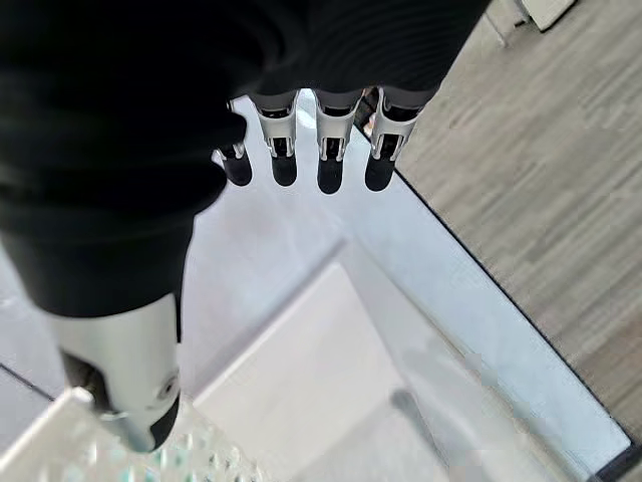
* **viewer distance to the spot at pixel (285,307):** 52.7 cm
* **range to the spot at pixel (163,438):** 8.9 cm
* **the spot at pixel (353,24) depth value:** 7.2 cm
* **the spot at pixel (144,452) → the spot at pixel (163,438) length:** 0.5 cm
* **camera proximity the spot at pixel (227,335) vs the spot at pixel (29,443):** the spot at pixel (29,443)
